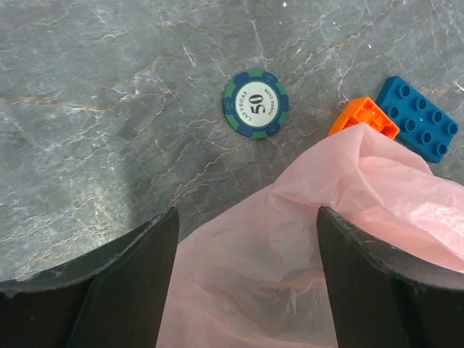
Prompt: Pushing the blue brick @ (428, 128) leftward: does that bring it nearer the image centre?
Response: Yes.

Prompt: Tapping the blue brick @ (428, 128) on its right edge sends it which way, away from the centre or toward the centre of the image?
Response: Toward the centre.

